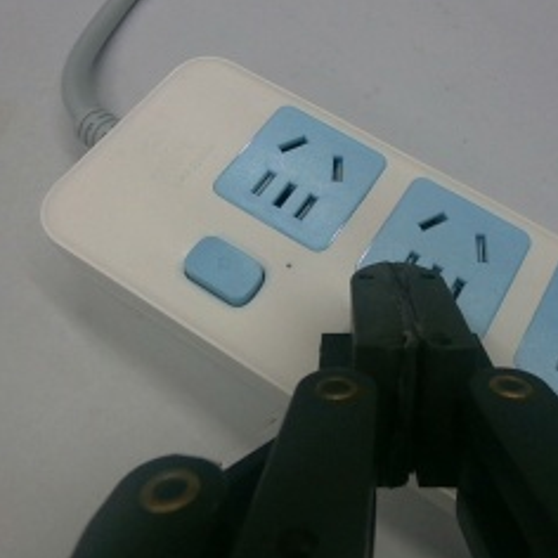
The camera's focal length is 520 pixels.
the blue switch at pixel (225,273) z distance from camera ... 12 cm
